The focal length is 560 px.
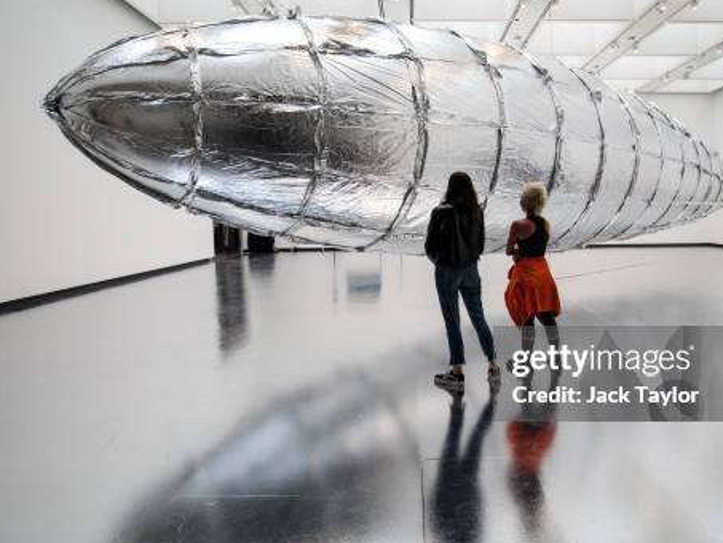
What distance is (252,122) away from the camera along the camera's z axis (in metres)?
3.09

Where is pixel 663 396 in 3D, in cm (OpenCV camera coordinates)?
(197, 82, 355)

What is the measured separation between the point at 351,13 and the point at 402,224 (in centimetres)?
738

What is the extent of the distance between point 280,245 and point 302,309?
1363cm

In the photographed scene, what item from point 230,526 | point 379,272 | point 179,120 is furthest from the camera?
point 379,272

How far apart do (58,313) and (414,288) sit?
5.05 meters

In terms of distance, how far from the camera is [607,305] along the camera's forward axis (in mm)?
6985

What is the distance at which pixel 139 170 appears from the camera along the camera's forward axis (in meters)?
3.19

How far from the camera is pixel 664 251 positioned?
1689 centimetres

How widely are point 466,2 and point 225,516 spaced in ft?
32.1

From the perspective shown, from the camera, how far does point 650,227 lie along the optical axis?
20.9ft

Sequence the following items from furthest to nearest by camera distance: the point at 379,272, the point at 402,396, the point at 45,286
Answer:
the point at 379,272
the point at 45,286
the point at 402,396

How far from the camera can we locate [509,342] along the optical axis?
208 inches

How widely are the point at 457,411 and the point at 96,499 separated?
6.39 feet

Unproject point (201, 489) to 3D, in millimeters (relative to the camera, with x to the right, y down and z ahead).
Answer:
(-706, 972, 2587)

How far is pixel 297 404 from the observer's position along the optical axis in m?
3.68

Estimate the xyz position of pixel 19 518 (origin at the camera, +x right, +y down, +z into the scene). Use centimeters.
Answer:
(-137, 100, 240)

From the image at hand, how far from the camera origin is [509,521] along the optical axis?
7.22ft

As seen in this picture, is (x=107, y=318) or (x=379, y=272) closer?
(x=107, y=318)

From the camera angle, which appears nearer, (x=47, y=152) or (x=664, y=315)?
(x=664, y=315)

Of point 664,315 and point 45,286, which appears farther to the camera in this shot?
point 45,286

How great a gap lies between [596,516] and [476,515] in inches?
18.8

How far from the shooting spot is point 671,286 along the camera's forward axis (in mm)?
8638
